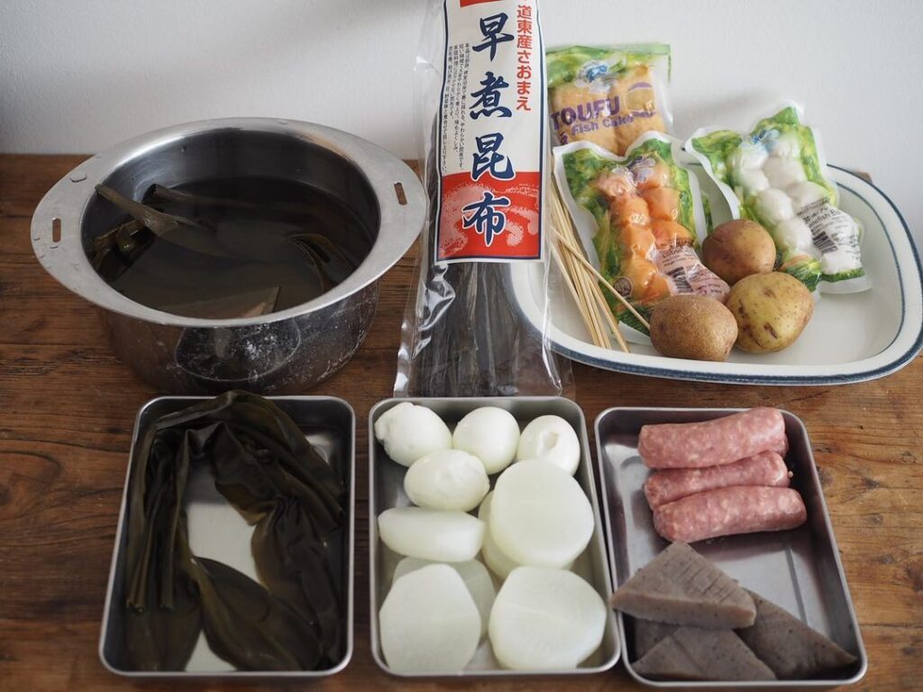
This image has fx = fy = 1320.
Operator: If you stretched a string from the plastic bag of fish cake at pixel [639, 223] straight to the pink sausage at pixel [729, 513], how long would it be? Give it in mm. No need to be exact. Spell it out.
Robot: two hundred eighty-two millimetres
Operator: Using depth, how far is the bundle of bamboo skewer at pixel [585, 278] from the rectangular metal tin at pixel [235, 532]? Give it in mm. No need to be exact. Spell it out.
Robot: three hundred forty-nine millimetres
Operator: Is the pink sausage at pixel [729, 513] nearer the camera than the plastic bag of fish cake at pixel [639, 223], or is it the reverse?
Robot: the pink sausage
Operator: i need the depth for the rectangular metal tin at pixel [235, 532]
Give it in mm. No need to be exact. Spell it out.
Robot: eight hundred ninety-eight millimetres
